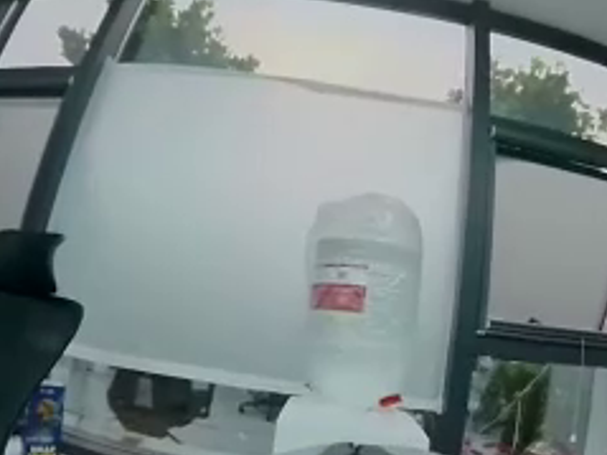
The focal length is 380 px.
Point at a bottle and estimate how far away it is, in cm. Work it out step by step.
Position in the image: (366, 240)
Opposite edges: (311, 301), (417, 301)
Apparent size = 417 - 311 = 106 px
Physical size ~ 23.0 cm
Distance from the camera = focal length * physical size / apparent size = 380 * 23.0 / 106 = 82.5 cm
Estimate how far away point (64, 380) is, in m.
1.290
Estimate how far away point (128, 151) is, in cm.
141.7
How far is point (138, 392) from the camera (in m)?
1.308
